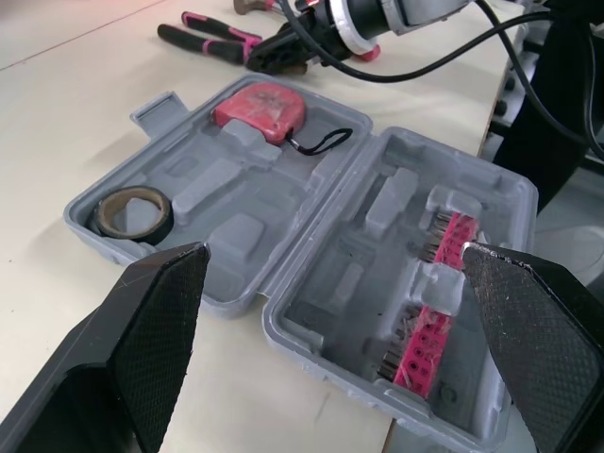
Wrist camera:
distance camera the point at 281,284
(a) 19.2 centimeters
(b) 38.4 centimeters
a

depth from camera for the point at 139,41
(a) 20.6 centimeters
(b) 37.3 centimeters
b

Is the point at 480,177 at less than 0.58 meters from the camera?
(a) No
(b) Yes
b

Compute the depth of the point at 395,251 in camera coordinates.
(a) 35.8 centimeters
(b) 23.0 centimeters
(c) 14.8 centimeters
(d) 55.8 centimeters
b

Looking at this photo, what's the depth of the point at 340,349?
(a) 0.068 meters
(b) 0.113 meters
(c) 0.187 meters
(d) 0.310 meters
c

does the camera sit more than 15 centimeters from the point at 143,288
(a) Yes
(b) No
b

